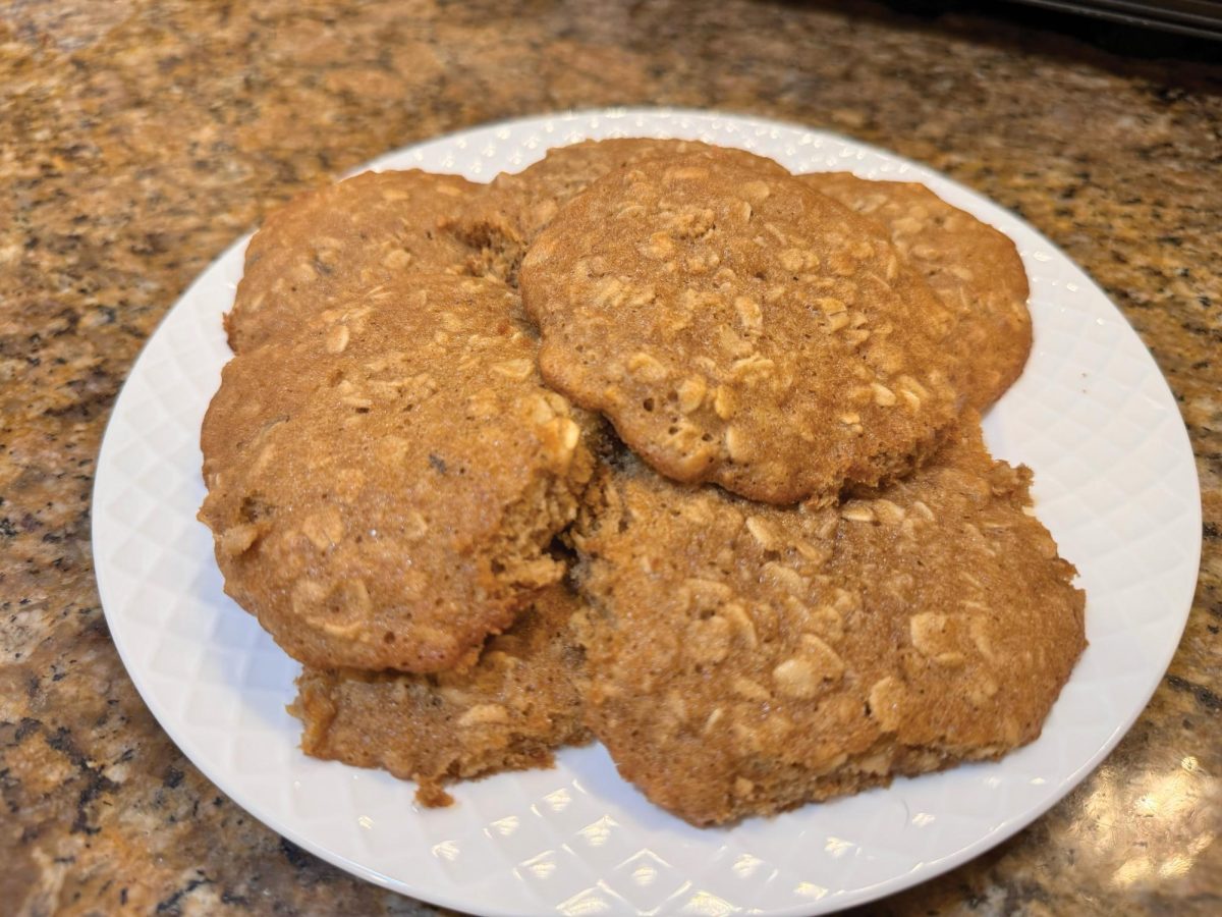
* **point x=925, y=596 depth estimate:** 9 inches.
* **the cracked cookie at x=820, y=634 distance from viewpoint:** 9 inches.
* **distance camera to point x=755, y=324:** 10 inches.
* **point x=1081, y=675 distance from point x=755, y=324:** 4 inches.
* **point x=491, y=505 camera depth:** 9 inches.
